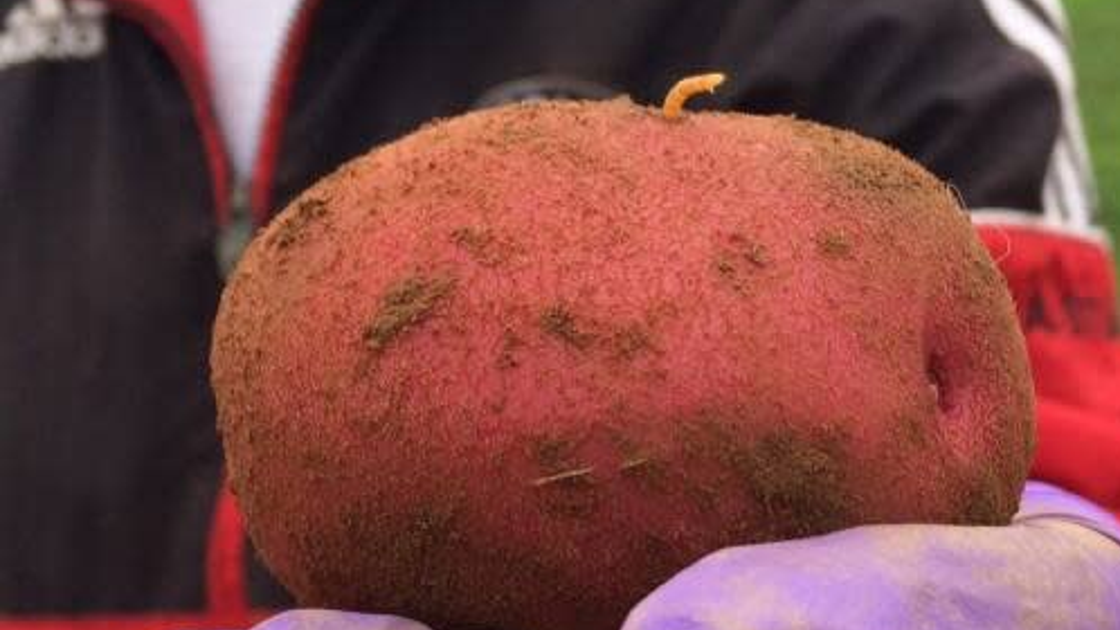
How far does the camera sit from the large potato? 36.1 centimeters
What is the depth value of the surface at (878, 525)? 36.7 centimeters
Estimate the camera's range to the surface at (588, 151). 38.0 centimeters
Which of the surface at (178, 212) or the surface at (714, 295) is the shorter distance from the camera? the surface at (714, 295)
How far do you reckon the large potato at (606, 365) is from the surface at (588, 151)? 3.8 centimeters
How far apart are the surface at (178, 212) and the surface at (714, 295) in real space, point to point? 19.9 centimeters
